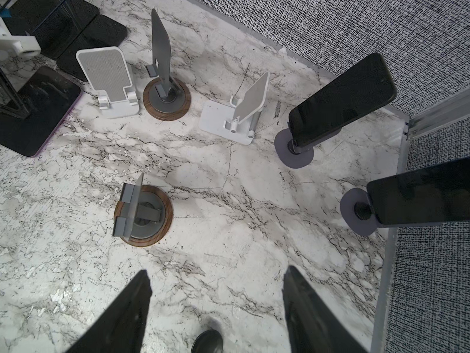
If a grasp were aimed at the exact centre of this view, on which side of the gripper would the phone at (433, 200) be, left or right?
right
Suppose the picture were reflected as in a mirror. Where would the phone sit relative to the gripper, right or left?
left
